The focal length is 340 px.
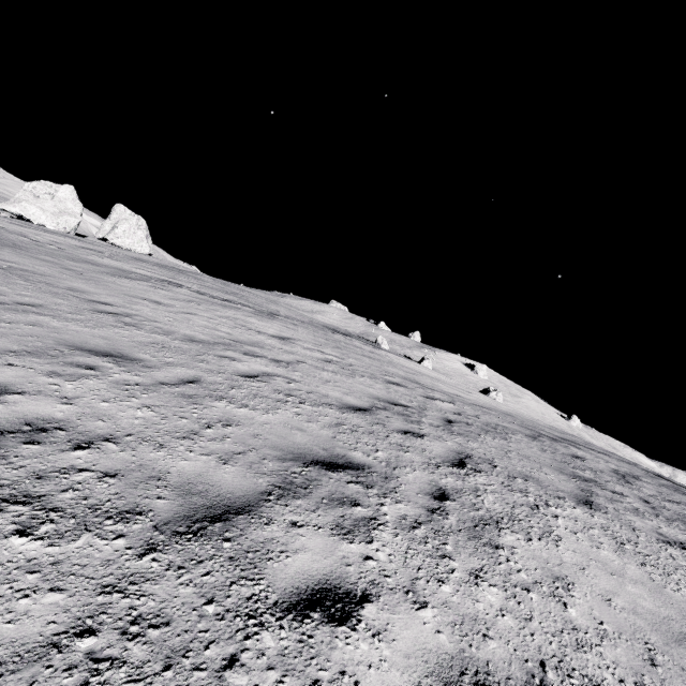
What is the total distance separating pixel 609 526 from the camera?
4.96 metres

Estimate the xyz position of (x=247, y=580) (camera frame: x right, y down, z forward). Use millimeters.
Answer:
(-678, 1679, 2426)

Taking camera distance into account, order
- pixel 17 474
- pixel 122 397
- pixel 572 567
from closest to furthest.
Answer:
pixel 17 474
pixel 572 567
pixel 122 397

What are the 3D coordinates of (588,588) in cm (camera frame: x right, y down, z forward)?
(248, 248, 346)

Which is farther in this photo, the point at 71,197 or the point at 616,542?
the point at 71,197

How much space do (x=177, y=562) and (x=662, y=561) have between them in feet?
19.3

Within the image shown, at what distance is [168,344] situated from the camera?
712 cm

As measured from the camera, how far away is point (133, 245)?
50.8 m

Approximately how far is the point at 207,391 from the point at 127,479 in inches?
95.0

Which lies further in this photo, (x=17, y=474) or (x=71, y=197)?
(x=71, y=197)

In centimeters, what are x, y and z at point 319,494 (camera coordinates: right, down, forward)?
(-25, 161, 365)

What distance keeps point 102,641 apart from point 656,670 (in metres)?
4.02

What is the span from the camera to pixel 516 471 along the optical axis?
6090 mm

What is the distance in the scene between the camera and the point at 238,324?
458 inches

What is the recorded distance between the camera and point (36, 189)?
3881 cm

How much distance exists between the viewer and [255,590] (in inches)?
93.5

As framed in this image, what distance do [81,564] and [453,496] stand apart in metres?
3.88

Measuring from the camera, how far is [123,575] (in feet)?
7.22

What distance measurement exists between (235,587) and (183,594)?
33 centimetres

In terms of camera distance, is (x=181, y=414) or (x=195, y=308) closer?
(x=181, y=414)

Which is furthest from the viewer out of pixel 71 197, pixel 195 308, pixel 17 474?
pixel 71 197

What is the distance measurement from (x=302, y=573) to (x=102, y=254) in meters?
21.5

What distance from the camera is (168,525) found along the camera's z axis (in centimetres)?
268
